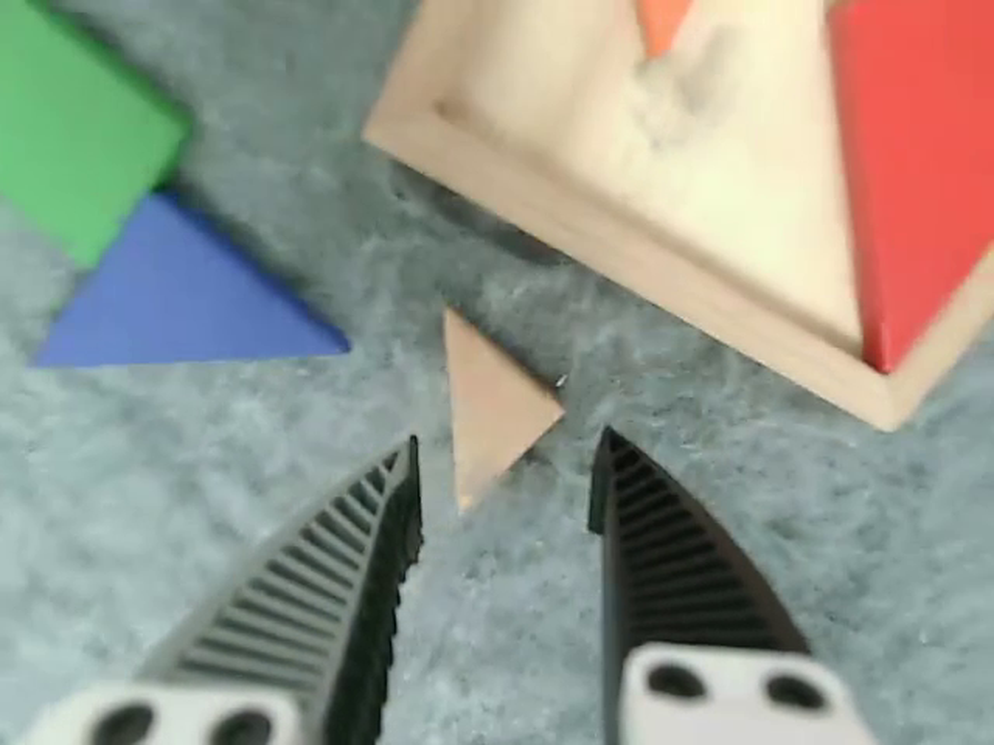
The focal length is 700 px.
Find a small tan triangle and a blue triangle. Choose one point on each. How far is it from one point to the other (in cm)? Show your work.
Small tan triangle: at (494, 407), depth: about 15.0 cm
Blue triangle: at (179, 303), depth: about 14.4 cm
Offset across the image: about 6.8 cm
Depth offset = 15.0 - 14.4 = 0.6 cm
Total distance = sqrt(offset across the image^2 + depth offset^2) = sqrt(6.8^2 + 0.6^2) = 6.8 cm
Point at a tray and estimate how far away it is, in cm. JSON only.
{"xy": [622, 256], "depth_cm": 13.7}
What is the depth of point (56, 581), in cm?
17.8
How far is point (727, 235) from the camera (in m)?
0.14
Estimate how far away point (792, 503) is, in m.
0.17
